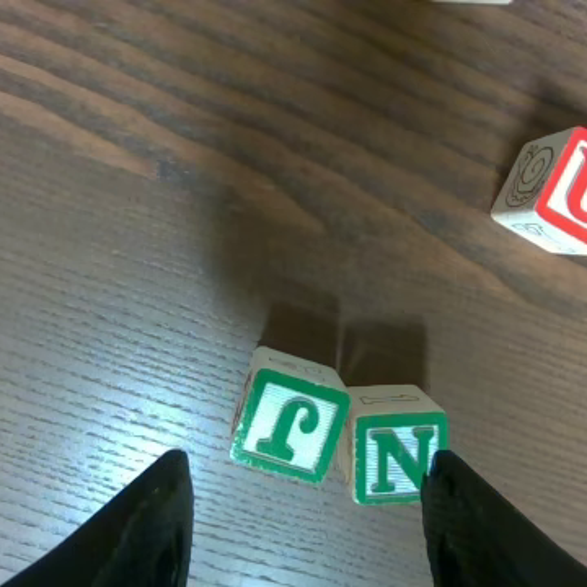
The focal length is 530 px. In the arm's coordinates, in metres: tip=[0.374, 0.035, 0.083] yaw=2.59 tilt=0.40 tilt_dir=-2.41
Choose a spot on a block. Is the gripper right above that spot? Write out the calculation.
Block: at (578, 185)
Going straight down, the gripper lands at: (274, 393)
Error right in the picture: about 0.092 m
Error up in the picture: about 0.062 m
Picture right, in the arm's axes = (cos(yaw), sin(yaw)) = (cos(2.59), sin(2.59)) = (-0.852, 0.524)
Picture up, in the arm's axes = (-sin(yaw), cos(yaw)) = (-0.524, -0.852)
Move = error right * picture right + error up * picture up = 0.092 * (-0.852, 0.524) + 0.062 * (-0.524, -0.852) = (-0.111, -0.005) m
New position = tip + move = (0.374, 0.035) + (-0.111, -0.005) = (0.263, 0.030) m
Distance to move = sqrt((-0.111)^2 + (-0.005)^2) = 0.111 m
Lined up (within 0.02 m)? 0.111 >= 0.02, so no
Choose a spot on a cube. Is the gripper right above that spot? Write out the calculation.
Cube: at (291, 414)
Going straight down, the gripper lands at: (274, 393)
Error right in the picture: about 0.006 m
Error up in the picture: about -0.007 m
Picture right, in the arm's axes = (cos(yaw), sin(yaw)) = (cos(2.59), sin(2.59)) = (-0.852, 0.524)
Picture up, in the arm's axes = (-sin(yaw), cos(yaw)) = (-0.524, -0.852)
Move = error right * picture right + error up * picture up = 0.006 * (-0.852, 0.524) + (-0.007) * (-0.524, -0.852) = (-0.001, 0.009) m
New position = tip + move = (0.374, 0.035) + (-0.001, 0.009) = (0.373, 0.044) m
Distance to move = sqrt((-0.001)^2 + 0.009^2) = 0.009 m
Lined up (within 0.02 m)? 0.009 < 0.02, so yes
